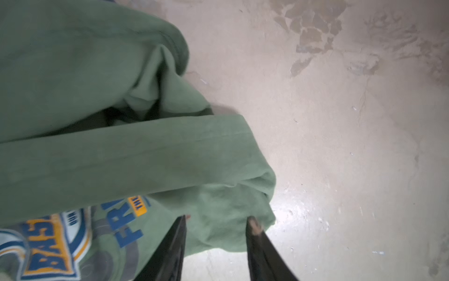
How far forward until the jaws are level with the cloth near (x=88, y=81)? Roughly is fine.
4 cm
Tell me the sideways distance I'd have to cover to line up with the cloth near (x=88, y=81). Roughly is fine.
left by 8 cm
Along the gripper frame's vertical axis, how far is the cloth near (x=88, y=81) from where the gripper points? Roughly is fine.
up by 7 cm
